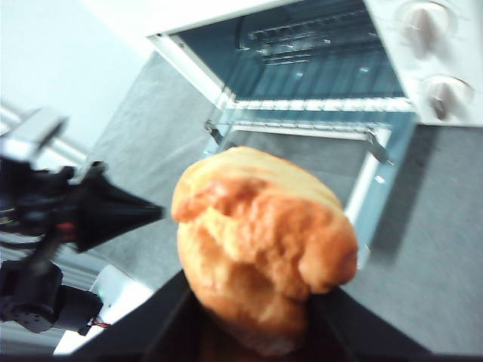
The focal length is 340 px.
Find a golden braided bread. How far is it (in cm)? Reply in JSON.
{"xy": [259, 240], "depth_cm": 7.8}
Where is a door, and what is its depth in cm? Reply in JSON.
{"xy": [373, 196], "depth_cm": 32.1}
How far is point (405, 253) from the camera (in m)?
0.32
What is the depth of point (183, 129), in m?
0.66
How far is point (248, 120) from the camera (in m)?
0.49
